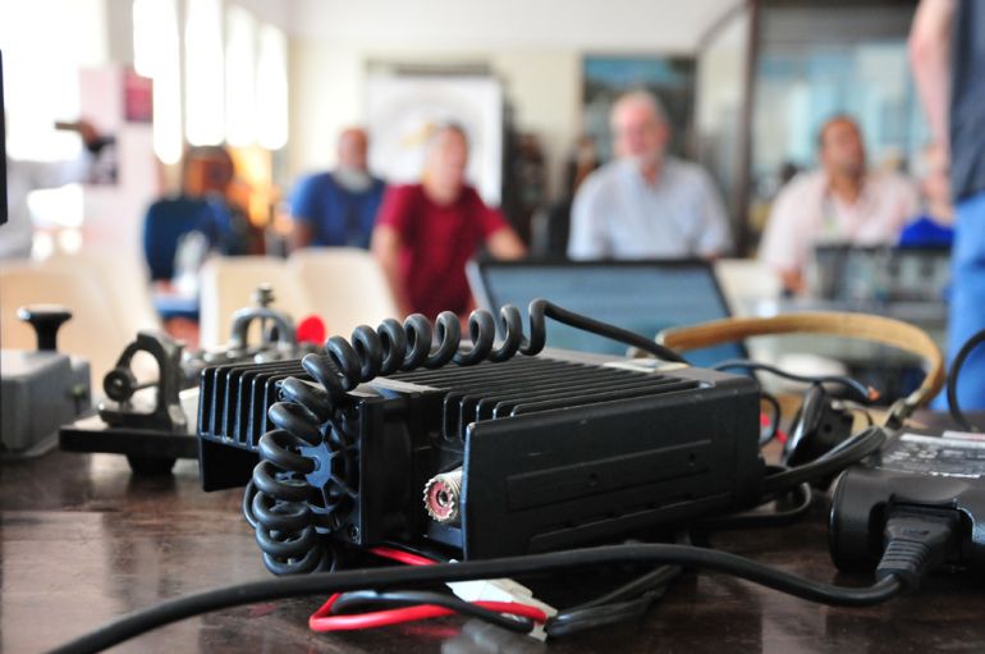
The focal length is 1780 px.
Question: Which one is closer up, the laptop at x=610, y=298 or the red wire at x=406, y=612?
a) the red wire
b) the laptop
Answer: a

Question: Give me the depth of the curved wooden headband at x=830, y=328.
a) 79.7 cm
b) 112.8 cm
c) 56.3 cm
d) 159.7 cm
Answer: b

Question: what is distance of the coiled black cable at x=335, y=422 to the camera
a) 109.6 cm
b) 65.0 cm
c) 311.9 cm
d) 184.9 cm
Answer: b

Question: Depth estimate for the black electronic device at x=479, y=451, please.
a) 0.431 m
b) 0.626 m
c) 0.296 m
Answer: b

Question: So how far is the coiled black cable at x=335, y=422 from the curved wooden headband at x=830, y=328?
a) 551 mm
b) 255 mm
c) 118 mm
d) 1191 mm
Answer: a

